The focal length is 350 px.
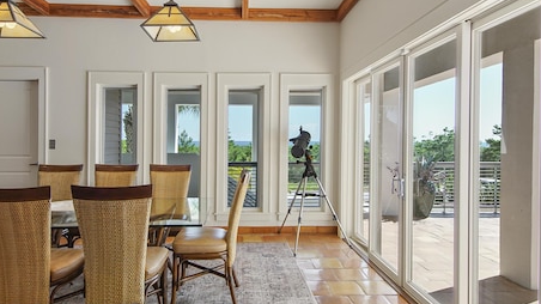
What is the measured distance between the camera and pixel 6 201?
1863mm

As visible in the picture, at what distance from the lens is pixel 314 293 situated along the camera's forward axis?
2.94 m

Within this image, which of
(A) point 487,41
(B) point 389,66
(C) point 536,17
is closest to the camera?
(C) point 536,17

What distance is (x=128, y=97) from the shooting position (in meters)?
4.60

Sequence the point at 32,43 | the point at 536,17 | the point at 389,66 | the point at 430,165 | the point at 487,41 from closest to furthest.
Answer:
the point at 536,17 < the point at 487,41 < the point at 430,165 < the point at 389,66 < the point at 32,43

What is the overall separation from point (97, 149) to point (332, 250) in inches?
123

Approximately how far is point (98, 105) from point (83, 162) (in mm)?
737

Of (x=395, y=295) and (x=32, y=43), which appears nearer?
(x=395, y=295)

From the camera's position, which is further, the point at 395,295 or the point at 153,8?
the point at 153,8

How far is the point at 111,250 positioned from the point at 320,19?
3.63 m

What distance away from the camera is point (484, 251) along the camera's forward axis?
2.12m

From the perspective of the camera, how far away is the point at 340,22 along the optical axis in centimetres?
443

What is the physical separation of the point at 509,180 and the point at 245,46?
3.34 metres

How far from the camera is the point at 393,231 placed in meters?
3.34

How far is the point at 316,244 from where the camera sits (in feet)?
13.8

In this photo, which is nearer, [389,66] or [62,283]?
[62,283]

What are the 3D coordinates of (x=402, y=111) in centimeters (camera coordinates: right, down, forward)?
(109, -34, 294)

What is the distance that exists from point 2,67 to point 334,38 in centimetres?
420

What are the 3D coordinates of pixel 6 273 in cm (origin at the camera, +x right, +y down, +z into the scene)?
(-148, 68, 200)

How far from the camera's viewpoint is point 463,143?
2159 mm

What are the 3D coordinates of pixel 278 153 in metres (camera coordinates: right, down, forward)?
(0.10, 0.01, 4.57)

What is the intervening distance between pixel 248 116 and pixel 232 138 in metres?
0.36

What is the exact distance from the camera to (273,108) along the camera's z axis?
451 centimetres
